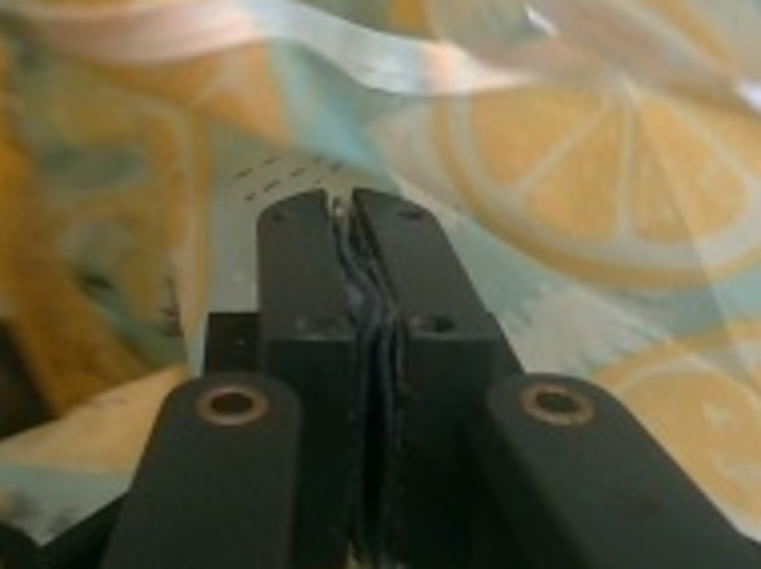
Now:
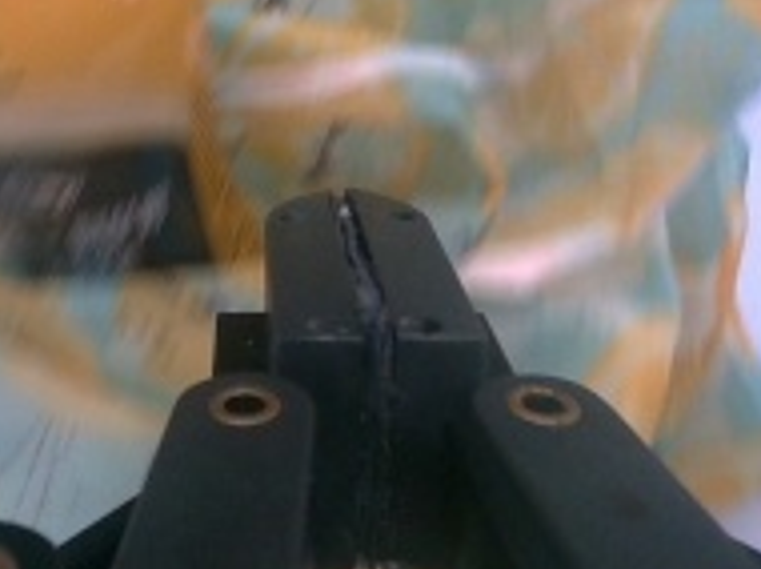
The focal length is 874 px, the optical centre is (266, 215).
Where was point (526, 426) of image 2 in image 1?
on the gripper
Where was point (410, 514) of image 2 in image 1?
on the gripper
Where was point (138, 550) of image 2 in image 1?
on the gripper
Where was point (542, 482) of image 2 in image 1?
on the gripper
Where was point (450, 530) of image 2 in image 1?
on the gripper
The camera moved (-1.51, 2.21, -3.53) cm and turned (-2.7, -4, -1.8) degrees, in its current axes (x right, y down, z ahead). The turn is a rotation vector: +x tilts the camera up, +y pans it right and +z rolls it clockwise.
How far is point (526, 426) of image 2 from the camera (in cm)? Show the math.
Match in image 1: it moves with the camera, so can't triangulate
Estimated depth ≈ 6.9 cm
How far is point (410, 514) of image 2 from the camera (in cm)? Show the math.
Match in image 1: it moves with the camera, so can't triangulate
Estimated depth ≈ 8.0 cm
